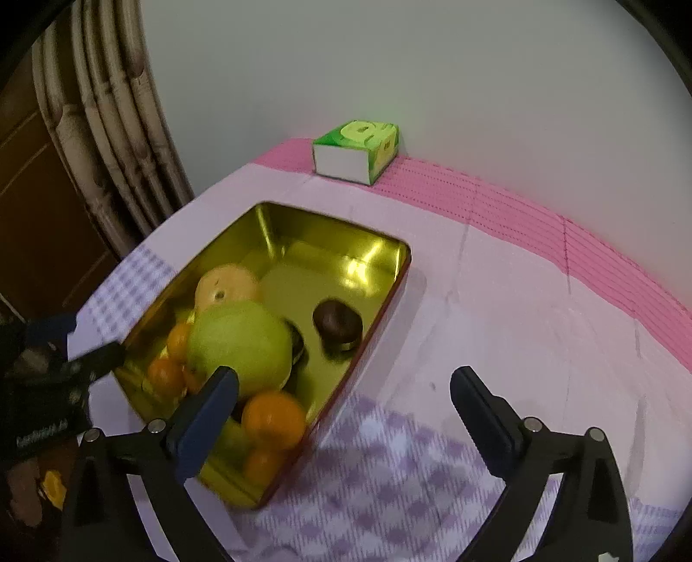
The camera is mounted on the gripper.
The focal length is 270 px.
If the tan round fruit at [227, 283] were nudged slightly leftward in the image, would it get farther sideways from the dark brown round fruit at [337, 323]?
yes

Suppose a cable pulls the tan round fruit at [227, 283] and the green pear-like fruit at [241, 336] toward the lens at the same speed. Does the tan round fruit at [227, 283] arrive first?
no

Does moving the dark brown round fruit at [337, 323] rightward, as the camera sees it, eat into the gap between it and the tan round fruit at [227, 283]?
no

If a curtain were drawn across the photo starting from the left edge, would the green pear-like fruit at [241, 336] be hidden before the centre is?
yes

